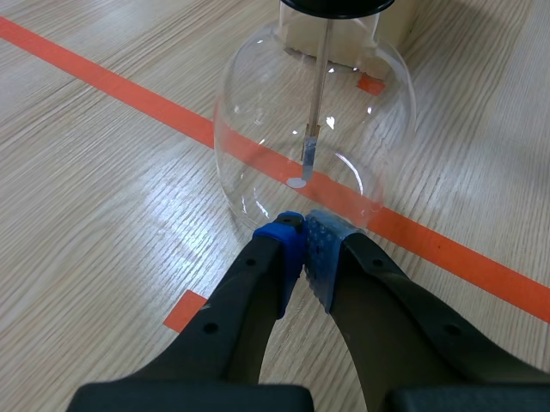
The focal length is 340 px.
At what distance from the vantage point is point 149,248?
18.3 centimetres

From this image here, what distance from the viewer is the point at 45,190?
0.656 ft

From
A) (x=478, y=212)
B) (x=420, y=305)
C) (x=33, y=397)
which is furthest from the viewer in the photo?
(x=478, y=212)

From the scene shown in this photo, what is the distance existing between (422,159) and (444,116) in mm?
51

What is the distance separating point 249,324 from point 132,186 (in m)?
0.159

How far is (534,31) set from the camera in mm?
317

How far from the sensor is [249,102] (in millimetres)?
248

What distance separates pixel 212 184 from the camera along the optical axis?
0.207m

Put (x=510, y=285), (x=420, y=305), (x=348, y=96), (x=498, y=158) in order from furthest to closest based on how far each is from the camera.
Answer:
(x=348, y=96)
(x=498, y=158)
(x=510, y=285)
(x=420, y=305)

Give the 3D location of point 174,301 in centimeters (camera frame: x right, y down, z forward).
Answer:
(-5.1, 4.5, 16.8)

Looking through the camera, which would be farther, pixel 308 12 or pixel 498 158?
pixel 498 158

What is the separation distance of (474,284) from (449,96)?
0.512 feet

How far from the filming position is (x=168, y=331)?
0.526ft

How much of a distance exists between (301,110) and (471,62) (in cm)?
16.4

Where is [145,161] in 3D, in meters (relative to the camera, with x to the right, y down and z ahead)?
(-0.084, -0.033, 0.214)

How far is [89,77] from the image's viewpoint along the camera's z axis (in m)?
0.255

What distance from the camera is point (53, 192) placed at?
0.655ft

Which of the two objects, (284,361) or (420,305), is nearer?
(420,305)

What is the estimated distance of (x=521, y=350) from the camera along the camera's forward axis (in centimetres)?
16.1

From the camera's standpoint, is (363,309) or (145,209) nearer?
(363,309)

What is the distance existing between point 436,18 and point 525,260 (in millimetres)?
254

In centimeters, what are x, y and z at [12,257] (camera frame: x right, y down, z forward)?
(-14.1, 2.4, 17.7)

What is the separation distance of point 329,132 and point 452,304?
13.2 cm
